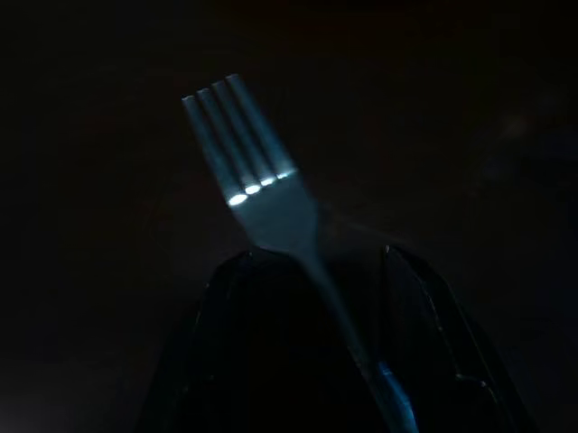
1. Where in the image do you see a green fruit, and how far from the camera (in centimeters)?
not visible
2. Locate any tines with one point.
(x=237, y=136)
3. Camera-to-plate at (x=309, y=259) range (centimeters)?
no plate visible
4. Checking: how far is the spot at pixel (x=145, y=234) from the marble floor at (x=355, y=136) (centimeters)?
not in the image
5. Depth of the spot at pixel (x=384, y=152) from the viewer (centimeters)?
~11.6 cm
